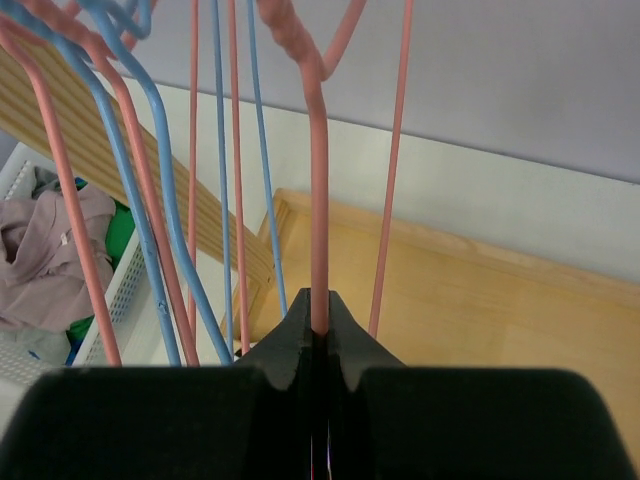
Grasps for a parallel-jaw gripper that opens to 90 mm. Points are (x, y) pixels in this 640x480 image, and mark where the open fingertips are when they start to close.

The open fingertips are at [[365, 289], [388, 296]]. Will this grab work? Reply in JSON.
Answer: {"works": true}

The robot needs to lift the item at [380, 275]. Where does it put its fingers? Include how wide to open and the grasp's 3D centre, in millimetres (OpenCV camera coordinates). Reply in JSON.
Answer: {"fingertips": [[366, 284], [391, 288]], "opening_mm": 35, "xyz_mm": [76, 59, 548]}

